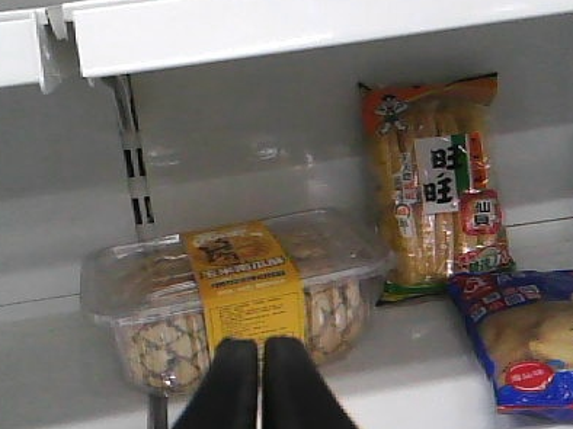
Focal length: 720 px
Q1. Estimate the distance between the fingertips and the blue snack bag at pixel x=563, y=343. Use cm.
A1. 43.4

